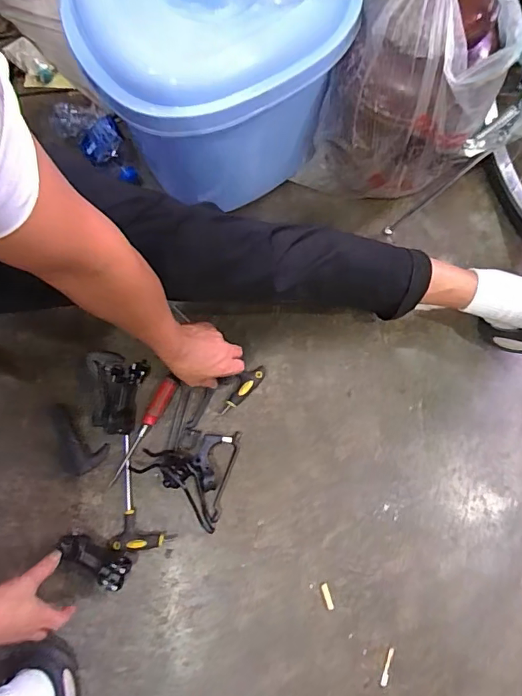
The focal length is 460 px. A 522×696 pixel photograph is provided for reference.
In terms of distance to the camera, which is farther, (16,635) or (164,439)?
(164,439)

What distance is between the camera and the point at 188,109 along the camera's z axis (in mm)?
547

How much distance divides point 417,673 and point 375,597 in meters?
0.11

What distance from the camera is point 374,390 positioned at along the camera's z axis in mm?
779

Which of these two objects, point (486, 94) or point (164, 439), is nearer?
point (486, 94)

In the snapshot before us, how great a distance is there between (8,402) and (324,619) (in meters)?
0.62

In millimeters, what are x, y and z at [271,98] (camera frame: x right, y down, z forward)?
(14, -311, 578)

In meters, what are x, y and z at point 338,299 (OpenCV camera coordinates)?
(0.117, -0.073, 0.697)

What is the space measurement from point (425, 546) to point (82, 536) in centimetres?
53.0

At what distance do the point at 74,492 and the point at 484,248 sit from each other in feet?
2.70

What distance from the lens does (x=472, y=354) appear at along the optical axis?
78.3 cm

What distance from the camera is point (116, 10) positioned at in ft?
1.80

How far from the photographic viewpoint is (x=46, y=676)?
65.9cm

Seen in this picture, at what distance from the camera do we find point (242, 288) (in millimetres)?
611

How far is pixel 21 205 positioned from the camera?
30.2cm

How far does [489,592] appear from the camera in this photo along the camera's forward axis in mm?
711

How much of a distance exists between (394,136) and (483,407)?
1.486 ft

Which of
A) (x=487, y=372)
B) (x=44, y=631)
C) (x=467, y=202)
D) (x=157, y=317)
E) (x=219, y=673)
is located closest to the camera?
(x=157, y=317)

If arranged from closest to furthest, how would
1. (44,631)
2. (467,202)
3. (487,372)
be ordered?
(44,631)
(487,372)
(467,202)

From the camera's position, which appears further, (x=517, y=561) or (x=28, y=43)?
(x=28, y=43)

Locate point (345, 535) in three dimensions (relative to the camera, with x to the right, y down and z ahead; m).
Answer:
(0.132, 0.292, 0.719)

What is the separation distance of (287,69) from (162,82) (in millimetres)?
149

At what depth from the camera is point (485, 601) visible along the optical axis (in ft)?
2.32
